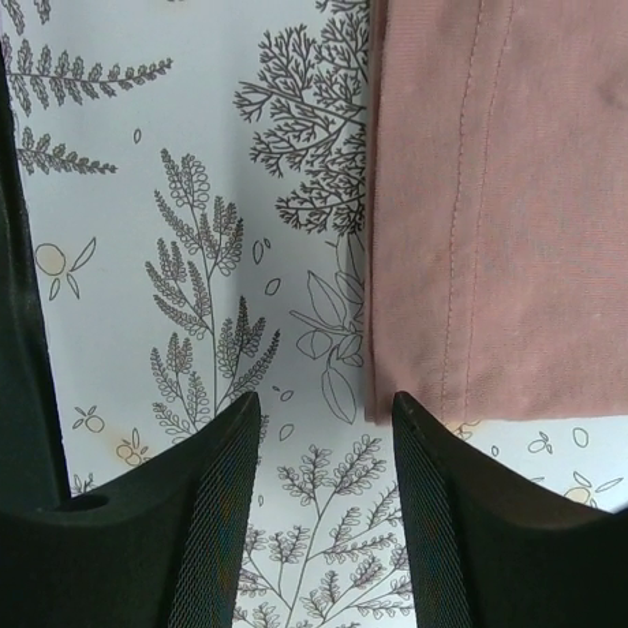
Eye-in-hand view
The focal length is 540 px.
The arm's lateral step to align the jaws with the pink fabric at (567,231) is 2.5 in right.
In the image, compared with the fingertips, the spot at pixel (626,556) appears lower.
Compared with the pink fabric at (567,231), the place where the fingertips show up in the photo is lower.
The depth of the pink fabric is 5.5 in.
